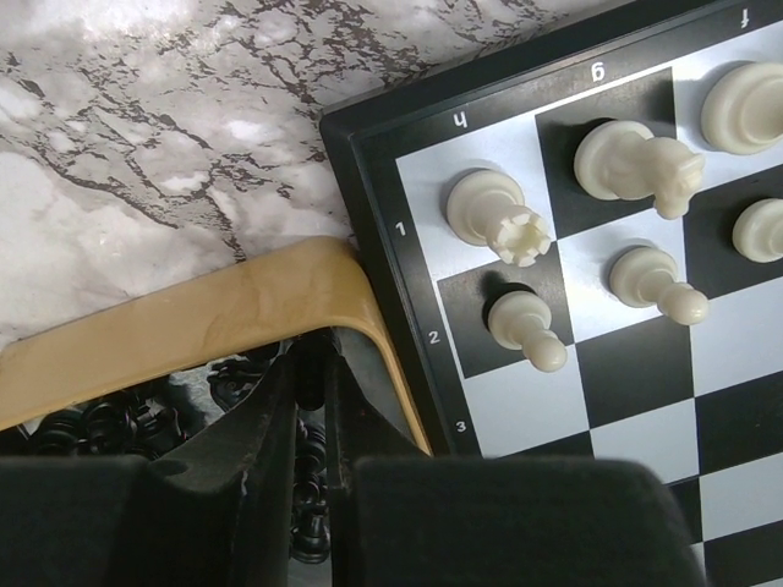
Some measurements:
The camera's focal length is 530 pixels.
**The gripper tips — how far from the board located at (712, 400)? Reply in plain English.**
It measures 0.119 metres.

